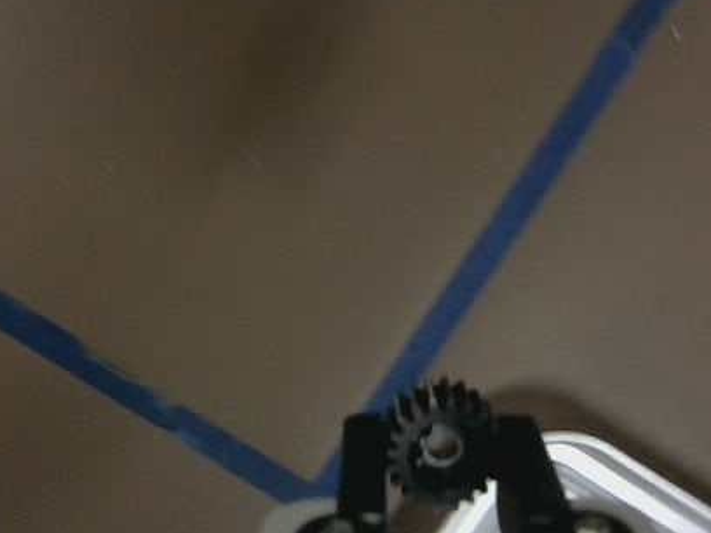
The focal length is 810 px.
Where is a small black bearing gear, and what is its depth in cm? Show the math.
Location: (440, 424)
Opposite edges: (440, 380), (440, 506)
Apparent size = 506 - 380 = 126 px
Physical size ~ 2.2 cm
Distance from the camera = focal length * physical size / apparent size = 810 * 2.2 / 126 = 14.1 cm
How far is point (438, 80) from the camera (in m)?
0.228
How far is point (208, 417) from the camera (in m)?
0.236
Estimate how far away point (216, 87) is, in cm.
22.4
